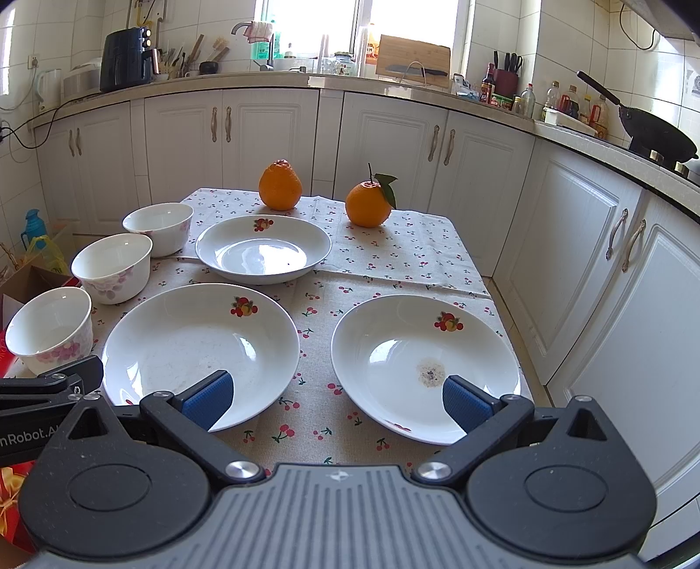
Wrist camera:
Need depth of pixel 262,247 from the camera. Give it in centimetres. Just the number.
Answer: 45.6
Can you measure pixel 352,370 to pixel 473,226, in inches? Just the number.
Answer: 45.8
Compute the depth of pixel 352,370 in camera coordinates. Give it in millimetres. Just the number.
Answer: 285
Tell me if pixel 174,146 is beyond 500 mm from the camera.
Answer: Yes
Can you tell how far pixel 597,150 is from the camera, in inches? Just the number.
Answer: 23.2
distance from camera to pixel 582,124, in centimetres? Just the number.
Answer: 90.5
